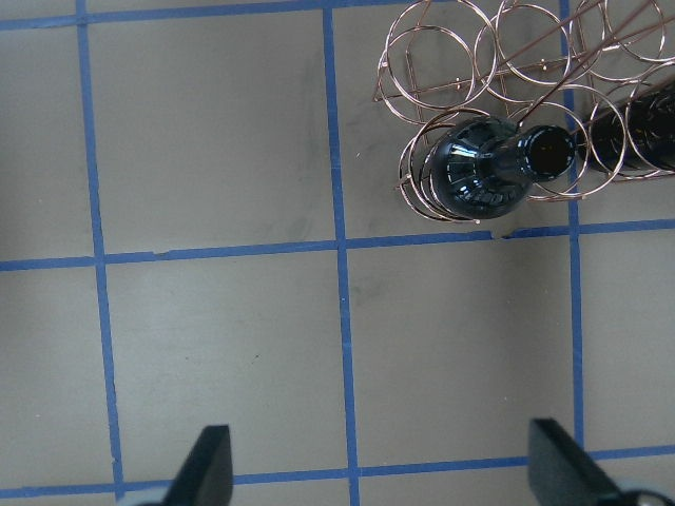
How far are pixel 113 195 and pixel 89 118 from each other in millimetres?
79

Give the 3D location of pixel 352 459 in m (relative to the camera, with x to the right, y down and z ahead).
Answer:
(0.010, 0.218, 0.508)

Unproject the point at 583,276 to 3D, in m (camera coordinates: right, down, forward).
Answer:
(0.246, 0.028, 0.499)

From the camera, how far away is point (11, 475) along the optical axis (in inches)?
19.86

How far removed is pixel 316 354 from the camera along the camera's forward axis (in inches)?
19.71

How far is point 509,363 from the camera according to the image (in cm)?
50.4

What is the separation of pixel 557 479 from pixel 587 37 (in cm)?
48.9

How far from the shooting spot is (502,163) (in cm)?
27.0

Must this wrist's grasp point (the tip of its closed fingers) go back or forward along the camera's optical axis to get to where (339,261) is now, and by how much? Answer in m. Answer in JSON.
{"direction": "forward", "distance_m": 0.335}

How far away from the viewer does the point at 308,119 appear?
486 millimetres

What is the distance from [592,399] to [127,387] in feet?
1.582

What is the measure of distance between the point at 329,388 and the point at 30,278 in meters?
0.324

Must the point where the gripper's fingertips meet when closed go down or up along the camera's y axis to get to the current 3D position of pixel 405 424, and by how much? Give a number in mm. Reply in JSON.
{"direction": "down", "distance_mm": 121}

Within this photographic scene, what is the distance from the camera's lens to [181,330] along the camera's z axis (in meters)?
0.497

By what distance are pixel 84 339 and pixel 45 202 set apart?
14.4cm

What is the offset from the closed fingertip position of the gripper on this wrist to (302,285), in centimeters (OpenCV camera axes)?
(-5.3, -2.4, 33.6)

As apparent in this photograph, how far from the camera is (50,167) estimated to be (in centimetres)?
48.5

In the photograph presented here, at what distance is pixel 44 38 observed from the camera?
0.477 meters

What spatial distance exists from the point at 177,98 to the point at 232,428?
13.37 inches

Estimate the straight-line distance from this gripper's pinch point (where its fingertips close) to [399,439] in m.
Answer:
0.377

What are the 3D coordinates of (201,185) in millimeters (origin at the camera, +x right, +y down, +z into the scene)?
(-142, -65, 488)

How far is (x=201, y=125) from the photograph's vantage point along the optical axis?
0.484 m
